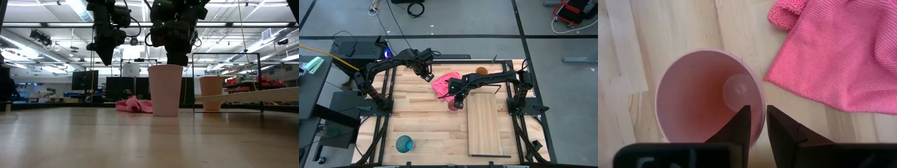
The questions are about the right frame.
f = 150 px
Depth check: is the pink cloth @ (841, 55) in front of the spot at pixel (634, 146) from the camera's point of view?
Nope
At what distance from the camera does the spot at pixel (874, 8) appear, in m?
Roughly 0.147 m.
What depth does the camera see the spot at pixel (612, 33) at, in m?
Looks like 0.249 m.
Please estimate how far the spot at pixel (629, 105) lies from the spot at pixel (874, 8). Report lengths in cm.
Around 35.4 cm, point to point.
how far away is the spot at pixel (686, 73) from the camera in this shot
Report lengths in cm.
About 11.7 cm.
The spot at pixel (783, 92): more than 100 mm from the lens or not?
Yep
